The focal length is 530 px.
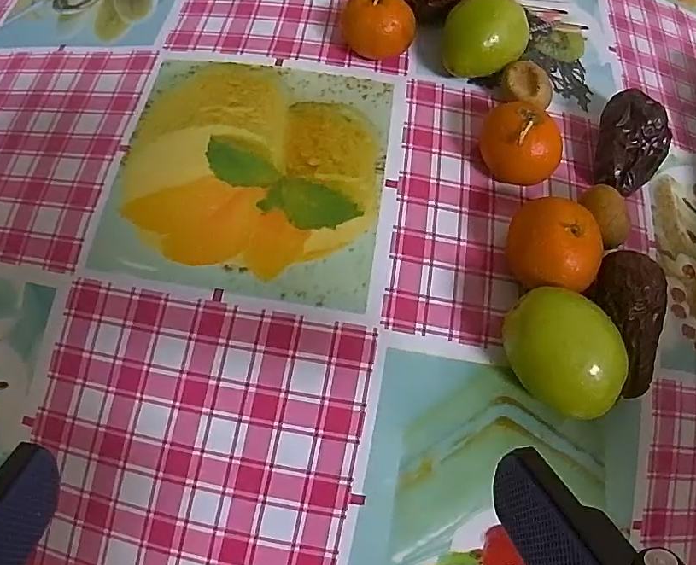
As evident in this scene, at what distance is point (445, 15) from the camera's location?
241 mm

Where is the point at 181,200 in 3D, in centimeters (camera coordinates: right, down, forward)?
(-6.9, -3.4, 20.9)

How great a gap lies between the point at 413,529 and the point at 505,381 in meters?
0.065

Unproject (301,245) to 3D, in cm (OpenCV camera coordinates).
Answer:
(-1.8, -1.5, 20.6)

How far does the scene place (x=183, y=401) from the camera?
0.595 ft

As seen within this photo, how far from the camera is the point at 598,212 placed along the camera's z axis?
199mm

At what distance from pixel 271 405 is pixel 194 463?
0.035m

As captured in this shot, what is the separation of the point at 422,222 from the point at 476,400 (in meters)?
0.075

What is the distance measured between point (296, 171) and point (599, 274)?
0.428ft

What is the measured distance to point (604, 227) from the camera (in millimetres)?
199

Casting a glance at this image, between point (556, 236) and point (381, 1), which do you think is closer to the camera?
point (556, 236)

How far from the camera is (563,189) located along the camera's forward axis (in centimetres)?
22.5

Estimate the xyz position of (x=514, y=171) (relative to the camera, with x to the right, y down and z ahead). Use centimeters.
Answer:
(7.0, -4.6, 20.7)

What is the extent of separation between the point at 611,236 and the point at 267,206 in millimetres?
145

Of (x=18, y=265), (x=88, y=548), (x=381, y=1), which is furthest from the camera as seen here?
(x=381, y=1)

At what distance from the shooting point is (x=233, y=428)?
179mm

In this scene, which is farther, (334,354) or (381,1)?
(381,1)

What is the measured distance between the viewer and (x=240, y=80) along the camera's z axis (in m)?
0.232

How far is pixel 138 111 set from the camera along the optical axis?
224mm

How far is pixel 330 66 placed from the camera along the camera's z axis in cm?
24.0

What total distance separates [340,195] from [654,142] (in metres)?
0.151

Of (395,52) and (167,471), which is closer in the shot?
(167,471)

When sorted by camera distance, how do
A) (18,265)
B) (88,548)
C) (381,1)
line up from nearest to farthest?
(88,548) → (18,265) → (381,1)
